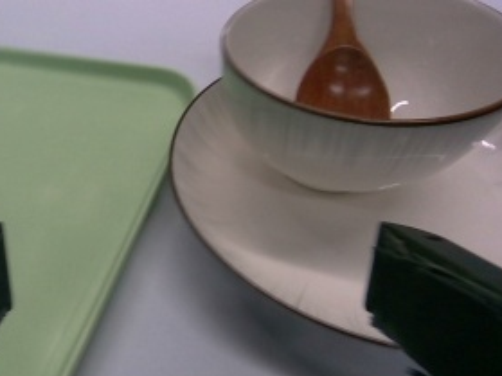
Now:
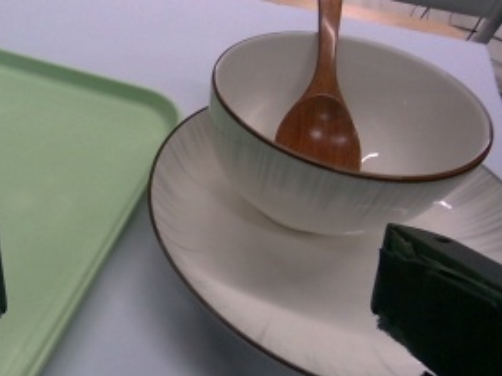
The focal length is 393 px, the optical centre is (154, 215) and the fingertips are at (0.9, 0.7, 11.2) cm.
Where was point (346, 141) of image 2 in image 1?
[371, 91]
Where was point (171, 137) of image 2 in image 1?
[188, 112]
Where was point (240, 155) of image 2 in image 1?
[258, 121]
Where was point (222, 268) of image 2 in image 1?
[253, 238]
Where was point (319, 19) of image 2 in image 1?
out of view
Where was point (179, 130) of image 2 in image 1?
[195, 104]
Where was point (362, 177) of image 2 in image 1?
[389, 125]
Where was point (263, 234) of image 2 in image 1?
[292, 199]
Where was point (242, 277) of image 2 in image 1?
[274, 246]
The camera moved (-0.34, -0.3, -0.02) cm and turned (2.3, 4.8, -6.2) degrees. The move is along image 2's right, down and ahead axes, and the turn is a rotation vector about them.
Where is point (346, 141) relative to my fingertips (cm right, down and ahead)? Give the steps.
Match in image 1: (371, 91)
Lens distortion: small
Without the rotation = (371, 91) rotated by (-2.3, -4.8, 6.2) degrees = (338, 134)
Parallax in x = 338 − 346 = -8 px, too small to triangulate
Depth by eye ≈ 19.1 cm
Right of the camera = (x − centre x) × depth ÷ focal length = (346 − 154) × 19.1 ÷ 393 = 9.3 cm
Down from the camera = (y − centre y) × depth ÷ focal length = (141 − 215) × 19.1 ÷ 393 = -3.6 cm
Offset = (right, down, depth) − fingertips = (9.3, -3.6, 19.1) − (0.9, 0.7, 11.2) = (8.4, -4.3, 7.9) cm
If I closed now, would that point be between the fingertips? no
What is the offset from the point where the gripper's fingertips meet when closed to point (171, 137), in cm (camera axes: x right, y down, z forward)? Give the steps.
Match in image 1: (188, 112)
Lens distortion: small
Without the rotation = (188, 112) rotated by (-2.3, -4.8, 6.2) degrees = (165, 132)
Parallax in x = 165 − 171 = -6 px, too small to triangulate
Depth by eye ≈ 20.8 cm
Right of the camera = (x − centre x) × depth ÷ focal length = (171 − 154) × 20.8 ÷ 393 = 0.9 cm
Down from the camera = (y − centre y) × depth ÷ focal length = (137 − 215) × 20.8 ÷ 393 = -4.1 cm
Offset = (right, down, depth) − fingertips = (0.9, -4.1, 20.8) − (0.9, 0.7, 11.2) = (0.0, -4.8, 9.6) cm
If I closed now, would that point be between the fingertips? no
